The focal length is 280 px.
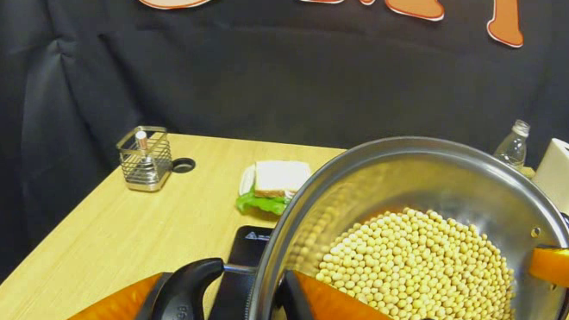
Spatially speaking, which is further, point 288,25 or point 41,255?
point 288,25

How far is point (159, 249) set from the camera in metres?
0.359

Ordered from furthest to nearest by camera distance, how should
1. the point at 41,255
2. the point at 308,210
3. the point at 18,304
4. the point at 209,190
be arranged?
the point at 209,190
the point at 41,255
the point at 18,304
the point at 308,210

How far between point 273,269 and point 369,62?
1.874ft

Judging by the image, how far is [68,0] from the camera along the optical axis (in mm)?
437

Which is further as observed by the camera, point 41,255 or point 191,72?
point 191,72

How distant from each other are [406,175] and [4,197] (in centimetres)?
82.4

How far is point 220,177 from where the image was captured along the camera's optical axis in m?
0.550

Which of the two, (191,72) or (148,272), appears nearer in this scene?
(148,272)

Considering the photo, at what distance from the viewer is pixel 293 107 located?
665mm

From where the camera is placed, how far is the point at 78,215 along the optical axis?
385 mm

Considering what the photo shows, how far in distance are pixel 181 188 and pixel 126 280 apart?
244mm

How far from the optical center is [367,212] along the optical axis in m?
0.199

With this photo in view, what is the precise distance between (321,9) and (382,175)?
19.22 inches

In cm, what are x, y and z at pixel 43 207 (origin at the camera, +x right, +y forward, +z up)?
(-66.5, 54.9, -16.8)

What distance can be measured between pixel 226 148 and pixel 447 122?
0.562m

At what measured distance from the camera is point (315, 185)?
148mm

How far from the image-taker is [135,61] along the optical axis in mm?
609

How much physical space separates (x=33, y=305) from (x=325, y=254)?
389 millimetres

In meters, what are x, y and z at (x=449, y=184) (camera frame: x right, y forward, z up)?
(0.142, 0.203, -0.024)

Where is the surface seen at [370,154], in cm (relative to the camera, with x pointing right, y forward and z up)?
(5.6, 17.3, 0.3)

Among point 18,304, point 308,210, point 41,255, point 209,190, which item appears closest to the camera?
point 308,210

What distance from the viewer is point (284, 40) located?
0.560m
